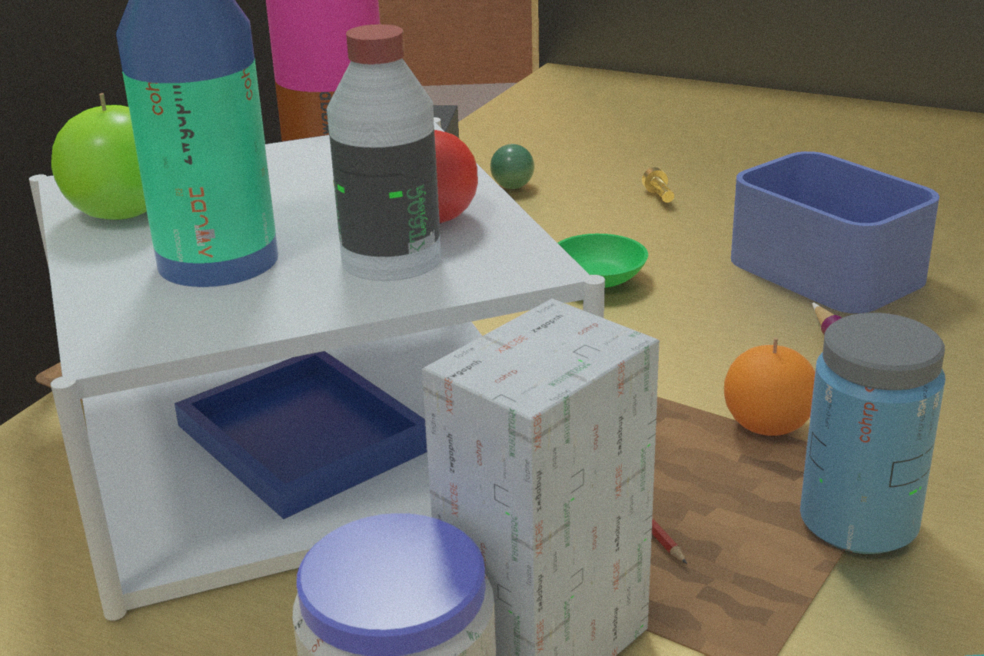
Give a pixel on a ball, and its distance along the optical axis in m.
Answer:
(512, 166), 1.167 m

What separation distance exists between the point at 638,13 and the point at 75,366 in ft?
3.323

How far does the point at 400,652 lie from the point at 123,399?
40.8cm

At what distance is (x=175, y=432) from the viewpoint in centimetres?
81.2

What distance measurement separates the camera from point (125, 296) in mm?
686

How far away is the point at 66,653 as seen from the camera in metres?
0.651

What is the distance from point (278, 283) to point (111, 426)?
0.203m

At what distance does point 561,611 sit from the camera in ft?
1.906

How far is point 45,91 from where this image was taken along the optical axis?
3.878 feet

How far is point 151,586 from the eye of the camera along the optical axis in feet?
2.223

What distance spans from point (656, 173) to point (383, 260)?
1.756 ft

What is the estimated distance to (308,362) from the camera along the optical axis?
86.0cm

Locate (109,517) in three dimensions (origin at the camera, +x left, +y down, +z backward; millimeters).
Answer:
(225, 112, -733)

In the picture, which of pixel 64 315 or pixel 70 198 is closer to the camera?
pixel 64 315

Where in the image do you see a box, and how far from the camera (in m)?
[551,475], 0.538 m

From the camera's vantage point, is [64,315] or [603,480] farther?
[64,315]

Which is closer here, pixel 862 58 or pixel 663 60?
pixel 862 58

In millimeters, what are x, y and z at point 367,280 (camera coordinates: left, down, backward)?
(69, -26, -695)

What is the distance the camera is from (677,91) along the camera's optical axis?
1.441 metres
